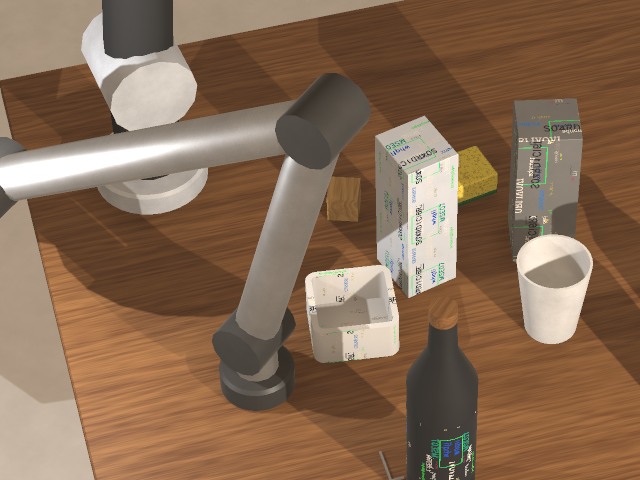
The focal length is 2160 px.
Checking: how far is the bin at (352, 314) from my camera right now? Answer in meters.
2.59 m

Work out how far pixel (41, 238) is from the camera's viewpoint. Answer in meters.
2.70 m

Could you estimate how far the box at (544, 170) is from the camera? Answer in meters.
2.53 m

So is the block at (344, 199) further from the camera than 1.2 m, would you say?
Yes

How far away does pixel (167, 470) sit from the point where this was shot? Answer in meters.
2.44 m

